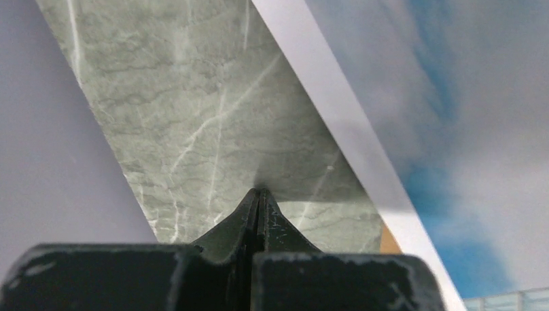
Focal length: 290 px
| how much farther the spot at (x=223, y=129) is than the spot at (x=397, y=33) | 1.7 inches |
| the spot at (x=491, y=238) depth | 4.7 inches |
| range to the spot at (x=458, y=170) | 4.3 inches |
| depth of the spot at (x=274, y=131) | 5.0 inches |
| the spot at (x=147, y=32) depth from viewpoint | 4.6 inches |
